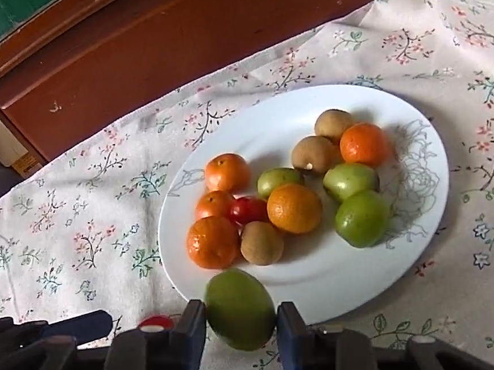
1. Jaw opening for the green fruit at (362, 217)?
0.028 meters
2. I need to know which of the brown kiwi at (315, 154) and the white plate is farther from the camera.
The brown kiwi
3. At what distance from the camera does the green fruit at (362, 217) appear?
0.221 meters
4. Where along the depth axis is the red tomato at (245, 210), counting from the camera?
0.262 meters
